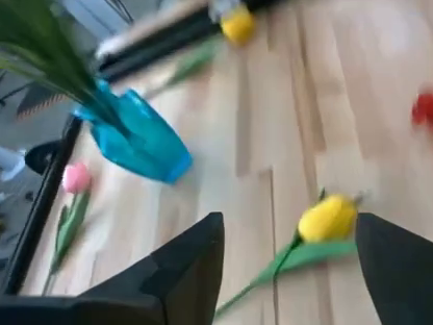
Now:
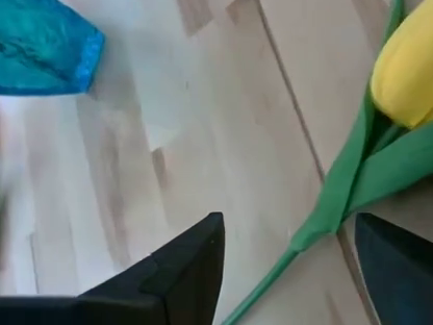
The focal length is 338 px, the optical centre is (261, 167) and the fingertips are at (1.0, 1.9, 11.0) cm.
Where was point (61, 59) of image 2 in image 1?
[167, 163]
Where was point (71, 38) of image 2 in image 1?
[175, 154]
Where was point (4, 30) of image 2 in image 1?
[144, 138]
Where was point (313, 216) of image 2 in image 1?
[265, 270]
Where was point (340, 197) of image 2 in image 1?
[277, 264]
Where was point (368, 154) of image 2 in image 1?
[292, 249]
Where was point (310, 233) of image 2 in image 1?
[259, 277]
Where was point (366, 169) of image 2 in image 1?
[289, 255]
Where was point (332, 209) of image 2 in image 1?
[272, 268]
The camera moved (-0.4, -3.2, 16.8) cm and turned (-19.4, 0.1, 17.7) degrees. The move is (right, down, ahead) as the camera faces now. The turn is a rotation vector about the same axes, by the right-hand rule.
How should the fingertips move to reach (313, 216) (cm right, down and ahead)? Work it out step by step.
In image 1: (265, 270)
Lens distortion: small
With the camera's turn undone = (265, 270) rotated by (19.4, -0.1, -17.7) degrees = (277, 149)
Shift in y = 149 - 216 = -67 px
Pixels from centre = 149 - 167 = -18 px
Depth = (focal length * move down - pixels from centre * move ahead) / shift = (338 * (-3.2) - (-18) * 16.8) / (-67) = (-1081.6 - (-302.4)) / (-67) = -779.2 / (-67) = 11.6 cm
Right of the camera = (x - centre x) * depth / focal length = (313 - 261) * 11.6 / 338 = 1.8 cm
Down from the camera = (y - centre y) * depth / focal length = (216 - 167) * 11.6 / 338 = 1.7 cm
Offset = (right, down, depth) - fingertips = (1.8, 1.7, 11.6) - (1.0, 1.9, 11.0) = (0.8, -0.2, 0.6) cm
Would the fingertips close on that exact spot? maybe
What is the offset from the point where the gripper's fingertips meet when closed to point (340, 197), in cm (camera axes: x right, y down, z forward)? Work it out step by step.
In image 1: (277, 264)
Lens distortion: small
With the camera's turn undone = (277, 264) rotated by (19.4, -0.1, -17.7) degrees = (286, 140)
Shift in y = 140 - 197 = -57 px
Pixels from centre = 140 - 167 = -27 px
Depth = (focal length * move down - pixels from centre * move ahead) / shift = (338 * (-3.2) - (-27) * 16.8) / (-57) = (-1081.6 - (-453.6)) / (-57) = -628 / (-57) = 11.0 cm
Right of the camera = (x - centre x) * depth / focal length = (340 - 261) * 11.0 / 338 = 2.6 cm
Down from the camera = (y - centre y) * depth / focal length = (197 - 167) * 11.0 / 338 = 1.0 cm
Offset = (right, down, depth) - fingertips = (2.6, 1.0, 11.0) - (1.0, 1.9, 11.0) = (1.6, -0.9, 0.0) cm
Would the fingertips close on that exact spot? yes
